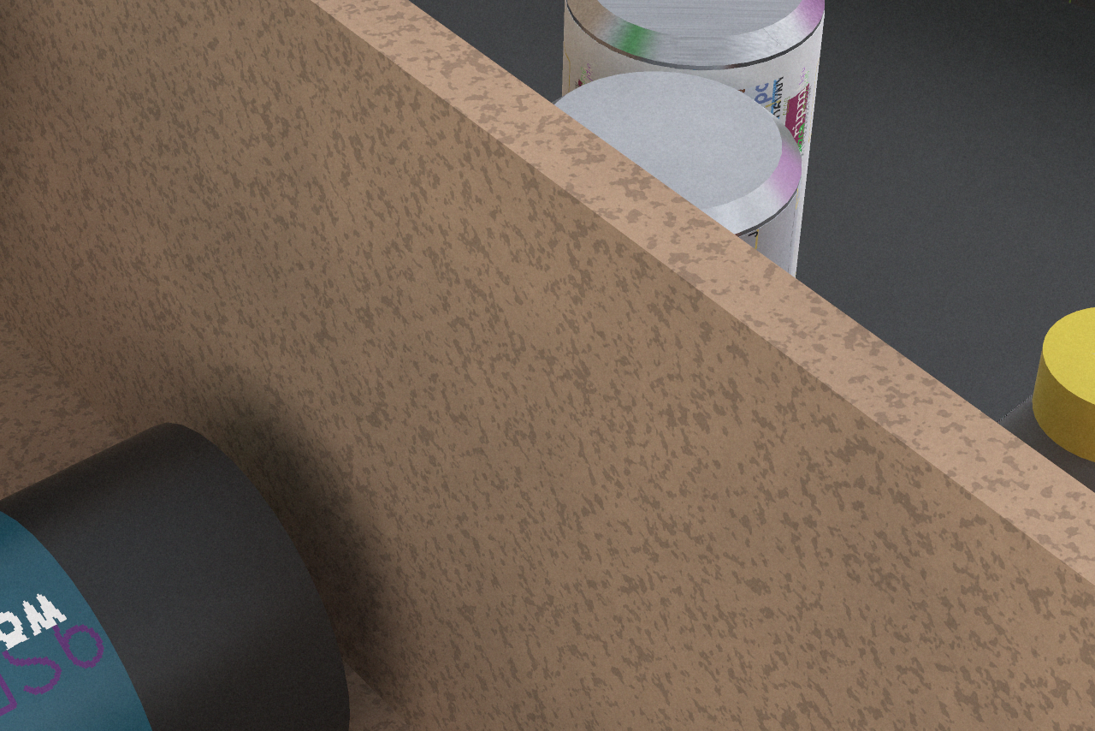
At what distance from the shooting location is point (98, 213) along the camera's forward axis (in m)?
0.54

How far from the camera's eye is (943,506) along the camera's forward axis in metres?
0.34

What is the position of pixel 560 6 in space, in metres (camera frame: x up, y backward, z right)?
(0.108, -0.740, 0.004)

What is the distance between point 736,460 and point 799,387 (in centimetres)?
2.5

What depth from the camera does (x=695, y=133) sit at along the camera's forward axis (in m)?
0.46

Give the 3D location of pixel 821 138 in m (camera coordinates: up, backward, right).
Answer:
(0.064, -0.691, 0.077)

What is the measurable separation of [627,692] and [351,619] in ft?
0.33

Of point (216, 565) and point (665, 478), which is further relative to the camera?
point (216, 565)

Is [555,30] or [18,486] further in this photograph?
[555,30]

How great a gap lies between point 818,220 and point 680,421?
285mm

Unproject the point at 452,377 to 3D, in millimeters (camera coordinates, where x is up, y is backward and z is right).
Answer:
(-2, -440, -17)

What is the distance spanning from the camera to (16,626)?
17.27 inches

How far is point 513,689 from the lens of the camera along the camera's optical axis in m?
0.47

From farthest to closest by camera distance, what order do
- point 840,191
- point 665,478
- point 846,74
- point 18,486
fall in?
point 846,74, point 840,191, point 18,486, point 665,478

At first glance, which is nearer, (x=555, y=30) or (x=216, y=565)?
(x=216, y=565)

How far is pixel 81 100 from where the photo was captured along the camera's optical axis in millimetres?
523

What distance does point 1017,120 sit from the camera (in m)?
0.70

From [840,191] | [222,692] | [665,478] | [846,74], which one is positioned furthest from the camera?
[846,74]

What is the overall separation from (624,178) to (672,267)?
23mm

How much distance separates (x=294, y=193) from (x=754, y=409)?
127mm

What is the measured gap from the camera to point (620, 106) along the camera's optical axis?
46.5cm

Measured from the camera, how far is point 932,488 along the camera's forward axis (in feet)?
1.12

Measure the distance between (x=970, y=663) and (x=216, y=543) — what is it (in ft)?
0.53
